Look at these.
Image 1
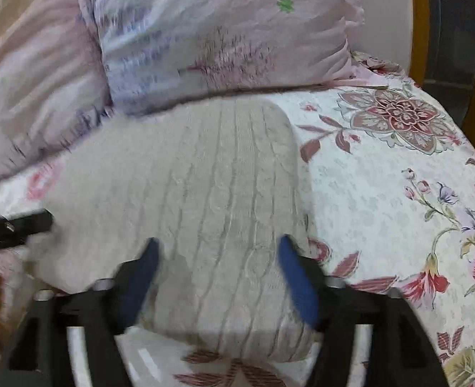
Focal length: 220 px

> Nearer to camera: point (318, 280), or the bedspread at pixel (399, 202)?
Point (318, 280)
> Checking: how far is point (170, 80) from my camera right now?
~278mm
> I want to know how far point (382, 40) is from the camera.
~314mm
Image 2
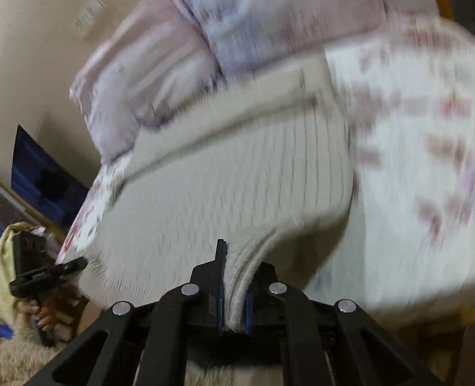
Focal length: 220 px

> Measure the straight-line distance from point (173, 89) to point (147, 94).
~70mm
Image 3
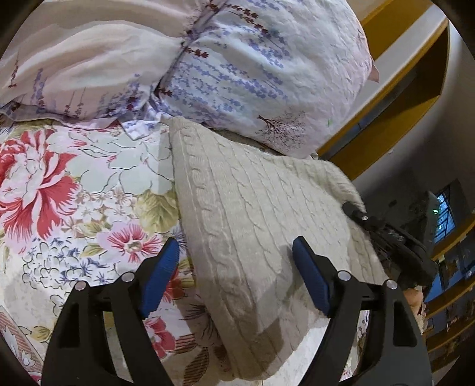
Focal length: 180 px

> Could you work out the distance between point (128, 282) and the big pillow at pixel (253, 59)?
~257mm
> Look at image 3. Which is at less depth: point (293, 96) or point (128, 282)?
Point (128, 282)
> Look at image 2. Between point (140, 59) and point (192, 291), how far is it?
~542mm
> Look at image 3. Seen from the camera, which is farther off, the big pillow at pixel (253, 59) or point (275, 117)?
Point (275, 117)
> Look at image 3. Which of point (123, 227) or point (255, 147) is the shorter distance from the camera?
Point (123, 227)
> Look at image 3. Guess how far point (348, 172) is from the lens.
~1469mm
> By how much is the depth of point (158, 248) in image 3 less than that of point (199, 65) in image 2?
328mm
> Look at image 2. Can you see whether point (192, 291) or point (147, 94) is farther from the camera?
Point (147, 94)
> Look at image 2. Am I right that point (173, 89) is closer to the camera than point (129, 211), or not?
No
